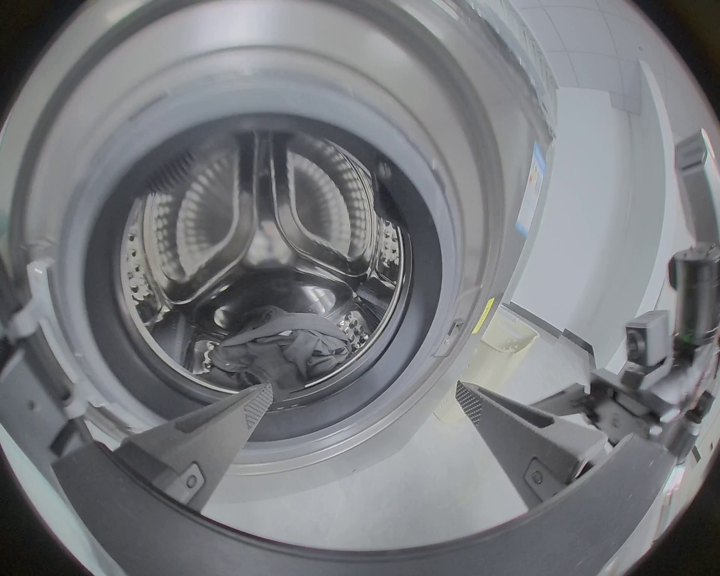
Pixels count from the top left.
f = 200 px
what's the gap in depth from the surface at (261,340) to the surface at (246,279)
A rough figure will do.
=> 3 inches
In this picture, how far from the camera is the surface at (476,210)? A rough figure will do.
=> 6 inches
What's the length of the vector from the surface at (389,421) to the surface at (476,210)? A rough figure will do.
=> 12 inches
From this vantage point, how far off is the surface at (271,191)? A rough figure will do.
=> 12 inches
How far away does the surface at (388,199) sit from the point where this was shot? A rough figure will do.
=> 6 inches
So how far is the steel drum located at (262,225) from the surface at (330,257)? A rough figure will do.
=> 6 inches
